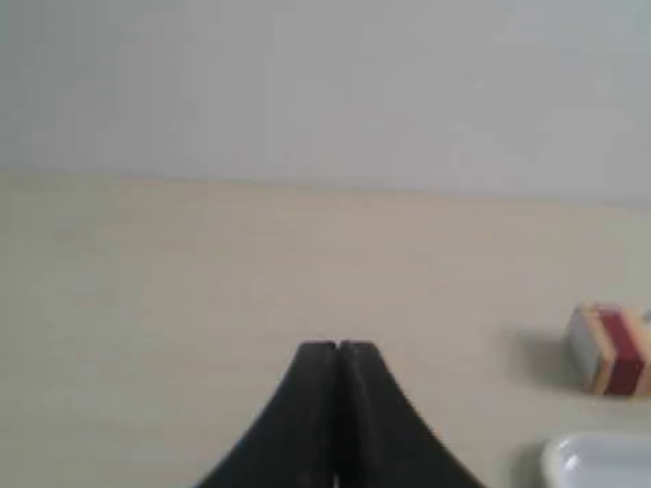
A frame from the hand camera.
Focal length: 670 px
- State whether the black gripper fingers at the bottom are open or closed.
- Closed
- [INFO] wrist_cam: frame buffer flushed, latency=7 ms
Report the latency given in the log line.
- The latency is 7 ms.
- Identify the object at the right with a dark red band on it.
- It appears to be a small, pale box.
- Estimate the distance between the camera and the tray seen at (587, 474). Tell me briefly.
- 0.389 metres, roughly.
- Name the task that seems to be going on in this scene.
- Tabletop object handling
